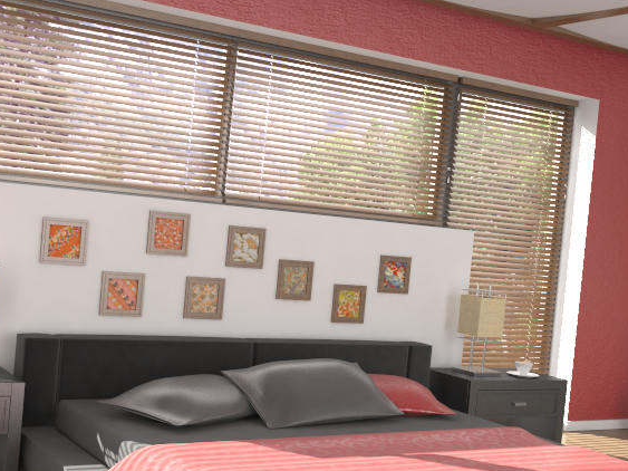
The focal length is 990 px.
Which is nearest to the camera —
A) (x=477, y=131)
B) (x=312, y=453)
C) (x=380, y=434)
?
(x=312, y=453)

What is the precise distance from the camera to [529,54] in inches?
231

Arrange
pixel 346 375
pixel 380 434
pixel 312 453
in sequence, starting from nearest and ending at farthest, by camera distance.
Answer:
1. pixel 312 453
2. pixel 380 434
3. pixel 346 375

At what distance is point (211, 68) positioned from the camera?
508 centimetres

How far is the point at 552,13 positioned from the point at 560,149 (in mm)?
1258

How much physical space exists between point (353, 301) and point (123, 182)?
4.37ft

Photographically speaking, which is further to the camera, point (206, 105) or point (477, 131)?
point (477, 131)

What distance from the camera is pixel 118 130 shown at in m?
4.79

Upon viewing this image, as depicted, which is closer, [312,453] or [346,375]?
[312,453]

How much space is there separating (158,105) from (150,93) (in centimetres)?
8

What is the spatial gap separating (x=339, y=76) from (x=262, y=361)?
1666 millimetres

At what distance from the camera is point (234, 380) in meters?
4.20

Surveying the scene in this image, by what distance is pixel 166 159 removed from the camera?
16.1 feet

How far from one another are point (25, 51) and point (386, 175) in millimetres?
2056

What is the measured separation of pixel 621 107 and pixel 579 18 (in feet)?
4.15

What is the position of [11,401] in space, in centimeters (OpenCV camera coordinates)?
(-117, 64, 386)

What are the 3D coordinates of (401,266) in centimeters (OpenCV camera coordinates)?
(47, 17, 534)

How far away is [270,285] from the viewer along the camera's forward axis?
194 inches

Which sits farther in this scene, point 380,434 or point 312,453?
point 380,434

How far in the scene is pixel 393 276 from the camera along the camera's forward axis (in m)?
5.32

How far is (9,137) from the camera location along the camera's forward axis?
453 centimetres

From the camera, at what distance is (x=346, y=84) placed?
544cm

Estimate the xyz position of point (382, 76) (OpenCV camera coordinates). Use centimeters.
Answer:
(39, -90, 562)
